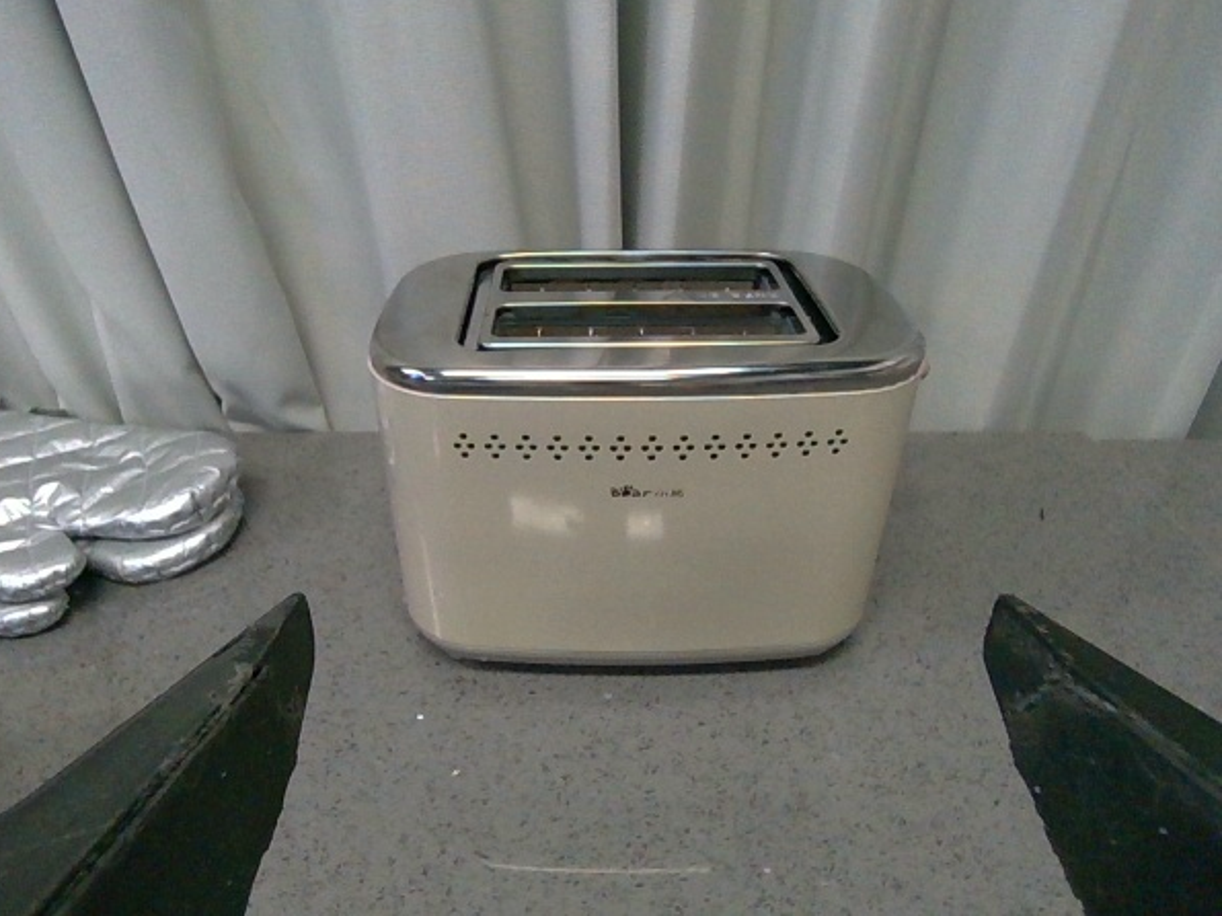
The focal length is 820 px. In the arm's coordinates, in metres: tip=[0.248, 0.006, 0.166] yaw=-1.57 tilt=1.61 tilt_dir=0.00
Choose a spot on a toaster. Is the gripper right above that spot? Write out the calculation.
Toaster: pixel (647, 465)
Where the gripper would land: below the image
Gap right in the image: about 0.024 m
Gap up in the image: about 0.228 m
Image right, in the arm's axes = (cos(yaw), sin(yaw)) = (cos(-1.57), sin(-1.57)) = (0.001, -1.000)
Image up, in the arm's axes = (-sin(yaw), cos(yaw)) = (1.000, 0.001)
Move = gap right * image right + gap up * image up = 0.024 * (0.001, -1.000) + 0.228 * (1.000, 0.001) = (0.228, -0.024) m
Goal = tip + move = (0.248, 0.006) + (0.228, -0.024) = (0.476, -0.018) m
Distance to move = sqrt(0.228^2 + (-0.024)^2) = 0.229 m
Lined up (within 0.02 m)? 0.229 >= 0.02, so no
